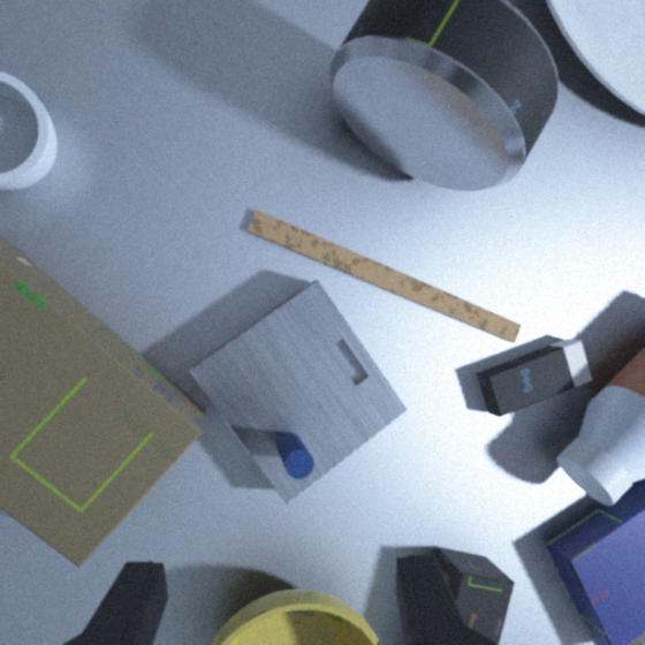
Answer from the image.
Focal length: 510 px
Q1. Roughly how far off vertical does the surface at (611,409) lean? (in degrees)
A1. 14 degrees

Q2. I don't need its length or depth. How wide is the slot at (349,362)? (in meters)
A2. 0.007 m

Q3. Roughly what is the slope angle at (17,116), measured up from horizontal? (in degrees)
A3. 0 degrees

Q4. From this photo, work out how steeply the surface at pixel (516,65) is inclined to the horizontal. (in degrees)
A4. 15 degrees

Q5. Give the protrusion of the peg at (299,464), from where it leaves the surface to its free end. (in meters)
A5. 0.029 m

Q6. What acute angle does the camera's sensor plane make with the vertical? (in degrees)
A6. 79 degrees

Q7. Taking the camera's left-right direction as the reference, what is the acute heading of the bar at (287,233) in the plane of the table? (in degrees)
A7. 21 degrees

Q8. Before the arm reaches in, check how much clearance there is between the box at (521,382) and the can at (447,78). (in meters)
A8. 0.085 m

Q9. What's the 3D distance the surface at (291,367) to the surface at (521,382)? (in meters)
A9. 0.113 m

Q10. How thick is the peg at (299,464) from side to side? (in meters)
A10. 0.011 m

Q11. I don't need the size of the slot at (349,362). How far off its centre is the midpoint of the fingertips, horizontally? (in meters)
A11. 0.055 m

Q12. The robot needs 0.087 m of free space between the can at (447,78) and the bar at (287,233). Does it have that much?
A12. no

